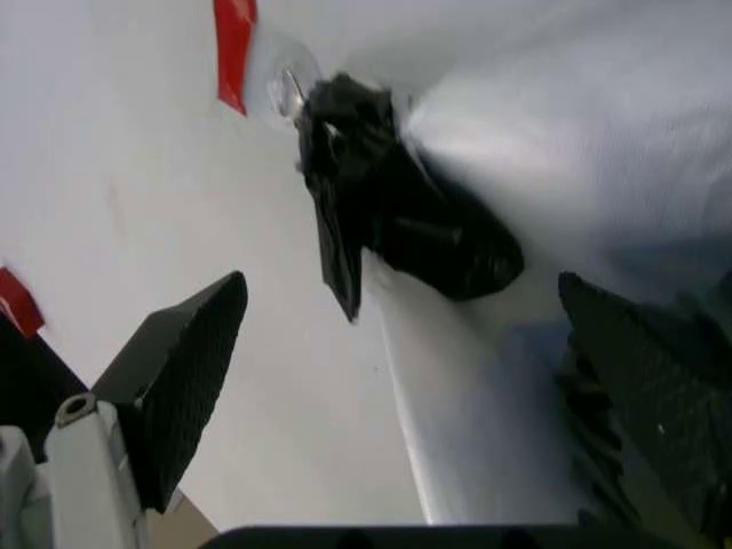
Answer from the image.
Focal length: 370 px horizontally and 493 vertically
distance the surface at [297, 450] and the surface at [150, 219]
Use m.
About 0.240 metres.

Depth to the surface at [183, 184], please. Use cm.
Close to 31.7 centimetres.

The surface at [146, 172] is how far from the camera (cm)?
33.9 centimetres from the camera.

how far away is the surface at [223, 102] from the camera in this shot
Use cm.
Around 25.2 centimetres.

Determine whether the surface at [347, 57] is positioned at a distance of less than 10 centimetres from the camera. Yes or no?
No

